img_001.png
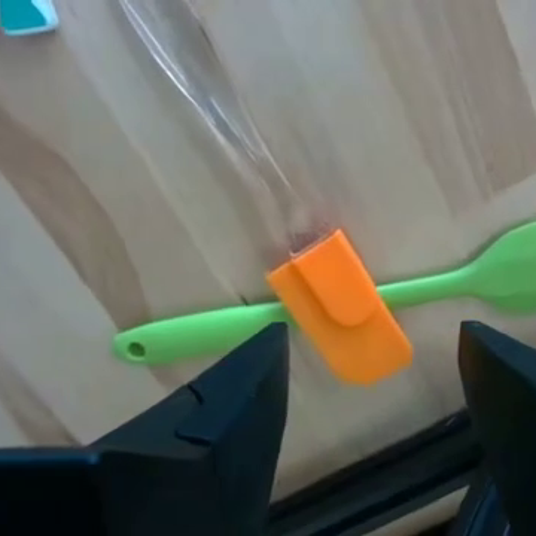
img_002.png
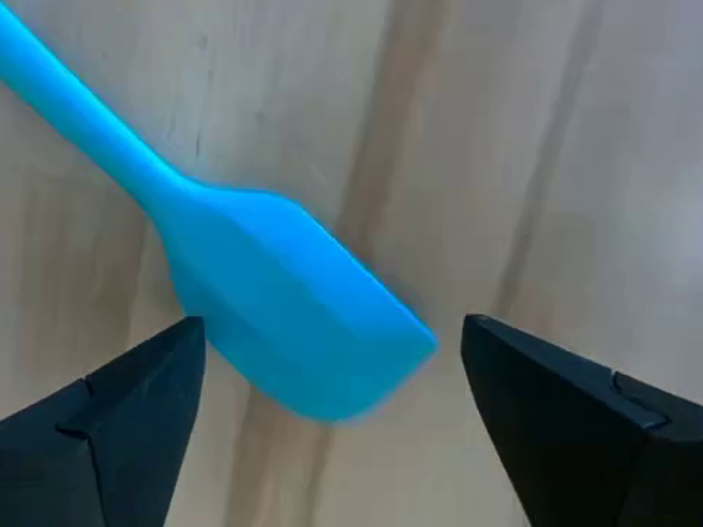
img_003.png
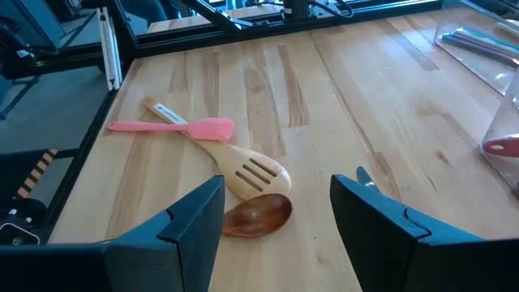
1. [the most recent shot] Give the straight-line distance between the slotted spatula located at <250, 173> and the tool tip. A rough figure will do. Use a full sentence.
Measured from the fingertips, the slotted spatula located at <250, 173> is 197 millimeters away.
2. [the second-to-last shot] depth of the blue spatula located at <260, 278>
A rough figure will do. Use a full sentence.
Along the camera's viewing axis, the blue spatula located at <260, 278> is 109 millimeters out.
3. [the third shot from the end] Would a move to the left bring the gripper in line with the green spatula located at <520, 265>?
No.
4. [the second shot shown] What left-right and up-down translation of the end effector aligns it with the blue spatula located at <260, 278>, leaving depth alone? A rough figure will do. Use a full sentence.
Depth aside, aligning with the blue spatula located at <260, 278> needs a move of 20 millimeters left and 13 millimeters up.
